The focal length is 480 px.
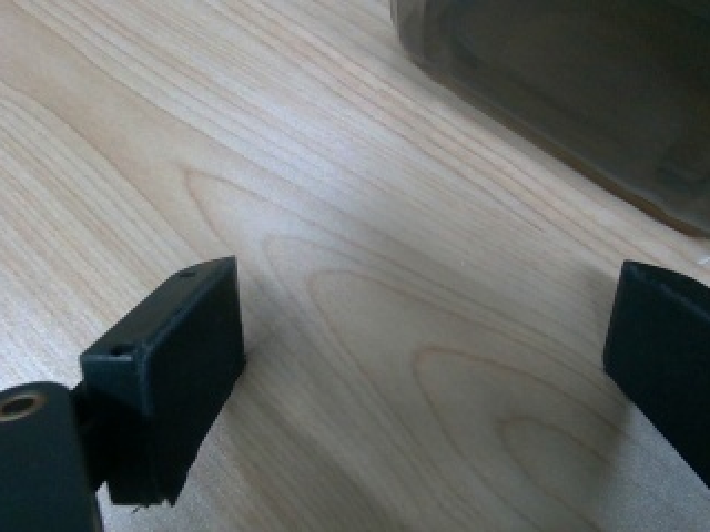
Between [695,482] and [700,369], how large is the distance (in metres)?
0.037

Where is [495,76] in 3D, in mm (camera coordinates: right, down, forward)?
(37, -49, 123)

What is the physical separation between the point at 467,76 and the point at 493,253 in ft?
0.173

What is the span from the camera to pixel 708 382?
0.211 feet

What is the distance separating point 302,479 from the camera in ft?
0.299

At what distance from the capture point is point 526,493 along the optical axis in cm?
8.8

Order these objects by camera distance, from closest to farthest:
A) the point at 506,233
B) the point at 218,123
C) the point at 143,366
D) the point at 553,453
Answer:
the point at 143,366
the point at 553,453
the point at 506,233
the point at 218,123

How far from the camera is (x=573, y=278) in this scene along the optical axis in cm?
10.8

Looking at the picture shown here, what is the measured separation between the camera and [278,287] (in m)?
0.111

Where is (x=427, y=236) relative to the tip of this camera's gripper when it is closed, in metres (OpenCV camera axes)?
(0.003, -0.014, 0.003)

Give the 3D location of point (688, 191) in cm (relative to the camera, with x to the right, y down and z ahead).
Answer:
(7.5, -1.7, 10.5)

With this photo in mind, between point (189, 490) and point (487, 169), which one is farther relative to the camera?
point (487, 169)

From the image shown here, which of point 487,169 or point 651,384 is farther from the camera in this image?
point 487,169

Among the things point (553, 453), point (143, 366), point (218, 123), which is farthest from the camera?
point (218, 123)

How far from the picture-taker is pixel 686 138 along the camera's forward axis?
3.80 inches

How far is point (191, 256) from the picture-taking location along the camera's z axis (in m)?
0.115

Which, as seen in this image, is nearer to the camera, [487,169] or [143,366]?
[143,366]

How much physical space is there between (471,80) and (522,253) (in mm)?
52

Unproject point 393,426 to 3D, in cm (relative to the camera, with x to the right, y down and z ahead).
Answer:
(0.8, 3.2, 9.5)

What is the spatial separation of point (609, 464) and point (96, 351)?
0.295ft

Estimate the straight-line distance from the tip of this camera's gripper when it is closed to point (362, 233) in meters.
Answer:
0.019

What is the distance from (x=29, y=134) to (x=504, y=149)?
130 mm

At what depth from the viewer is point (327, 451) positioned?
0.093 meters

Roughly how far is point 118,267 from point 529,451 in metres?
0.098

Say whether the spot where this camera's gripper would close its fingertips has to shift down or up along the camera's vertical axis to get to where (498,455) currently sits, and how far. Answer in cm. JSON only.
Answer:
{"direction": "down", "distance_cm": 3.0}

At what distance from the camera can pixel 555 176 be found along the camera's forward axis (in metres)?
0.122

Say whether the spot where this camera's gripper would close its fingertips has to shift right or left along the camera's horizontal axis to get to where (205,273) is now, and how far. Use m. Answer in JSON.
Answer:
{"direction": "left", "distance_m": 0.039}
